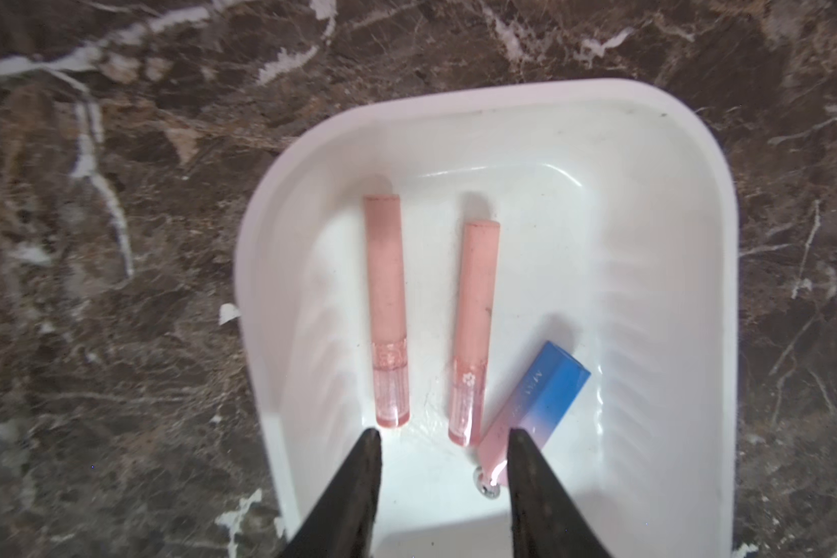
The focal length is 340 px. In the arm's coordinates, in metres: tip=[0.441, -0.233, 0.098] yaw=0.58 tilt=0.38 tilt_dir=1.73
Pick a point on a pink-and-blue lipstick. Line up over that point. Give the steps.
Pink-and-blue lipstick: pixel (543, 393)
Going straight down, the gripper lands at: (420, 338)
Offset right in the picture ≈ 0.058 m
Offset up in the picture ≈ -0.023 m
Picture right, in the arm's axes = (cos(yaw), sin(yaw)) = (cos(0.58), sin(0.58)) = (0.836, 0.548)
Picture up, in the arm's axes = (-sin(yaw), cos(yaw)) = (-0.548, 0.836)
Move = offset right · picture right + offset up · picture up = 0.058 · (0.836, 0.548) + (-0.023) · (-0.548, 0.836) = (0.061, 0.013) m
Goal = tip + move = (0.441, -0.233) + (0.061, 0.013) = (0.502, -0.220) m
Length of the move = √(0.061² + 0.013²) = 0.062 m
Already lined up (within 0.02 m)? 0.062 ≥ 0.02, so no
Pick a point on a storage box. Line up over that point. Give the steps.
Storage box: pixel (496, 96)
Going straight down, the gripper lands at: (420, 338)
Offset right in the picture ≈ 0.018 m
Offset up in the picture ≈ 0.093 m
Picture right, in the arm's axes = (cos(yaw), sin(yaw)) = (cos(0.58), sin(0.58)) = (0.836, 0.548)
Picture up, in the arm's axes = (-sin(yaw), cos(yaw)) = (-0.548, 0.836)
Move = offset right · picture right + offset up · picture up = 0.018 · (0.836, 0.548) + 0.093 · (-0.548, 0.836) = (-0.036, 0.088) m
Goal = tip + move = (0.441, -0.233) + (-0.036, 0.088) = (0.405, -0.145) m
Length of the move = √((-0.036)² + 0.088²) = 0.095 m
Already lined up (within 0.02 m)? 0.095 ≥ 0.02, so no
